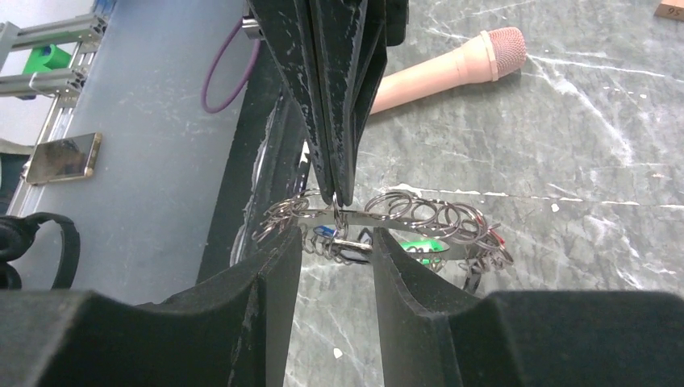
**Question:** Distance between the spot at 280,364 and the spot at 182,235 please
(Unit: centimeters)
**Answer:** Approx. 39.6 centimeters

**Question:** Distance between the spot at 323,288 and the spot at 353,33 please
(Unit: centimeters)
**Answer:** Approx. 29.5 centimeters

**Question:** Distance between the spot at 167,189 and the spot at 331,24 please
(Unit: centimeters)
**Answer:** Approx. 44.7 centimeters

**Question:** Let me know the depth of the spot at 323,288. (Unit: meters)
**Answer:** Approx. 0.367 meters

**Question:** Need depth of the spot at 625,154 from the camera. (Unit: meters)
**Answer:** Approx. 0.303 meters

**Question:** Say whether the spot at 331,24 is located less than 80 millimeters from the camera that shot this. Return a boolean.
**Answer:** False

